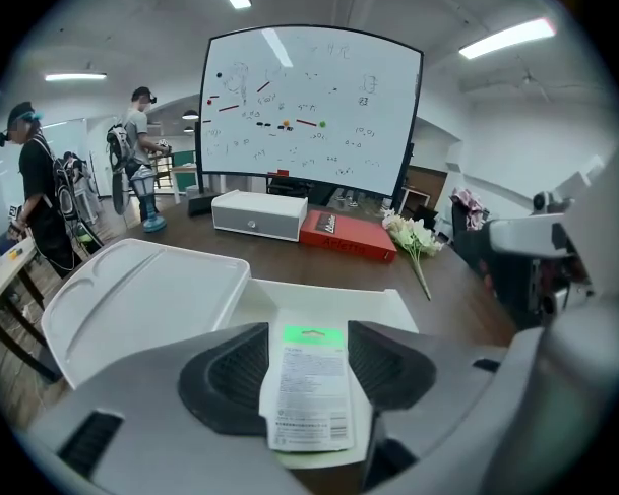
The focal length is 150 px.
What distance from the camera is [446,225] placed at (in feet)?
7.171

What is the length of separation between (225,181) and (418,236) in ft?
7.292

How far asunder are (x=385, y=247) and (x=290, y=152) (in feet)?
2.259

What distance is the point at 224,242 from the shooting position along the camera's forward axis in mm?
349

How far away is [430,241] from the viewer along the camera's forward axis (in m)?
0.418

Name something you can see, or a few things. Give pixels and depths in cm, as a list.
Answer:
- green header strip (313, 336): 16.0 cm

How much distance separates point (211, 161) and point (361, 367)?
1.114m

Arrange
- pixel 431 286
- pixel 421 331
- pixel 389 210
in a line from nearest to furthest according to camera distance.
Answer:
pixel 421 331 → pixel 431 286 → pixel 389 210

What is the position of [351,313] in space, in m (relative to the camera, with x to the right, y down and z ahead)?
(0.060, 0.095, 0.206)

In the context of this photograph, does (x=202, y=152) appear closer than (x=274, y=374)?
No

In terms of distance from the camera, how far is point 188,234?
0.358 meters

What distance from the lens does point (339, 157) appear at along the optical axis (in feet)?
2.362

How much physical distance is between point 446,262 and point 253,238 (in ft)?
2.006

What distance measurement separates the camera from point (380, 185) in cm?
77.1

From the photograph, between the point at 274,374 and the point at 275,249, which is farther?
the point at 275,249

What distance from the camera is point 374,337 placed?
0.232 feet

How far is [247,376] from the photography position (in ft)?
0.218

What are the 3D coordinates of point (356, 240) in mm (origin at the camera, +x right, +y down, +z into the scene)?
(117, -18, 372)
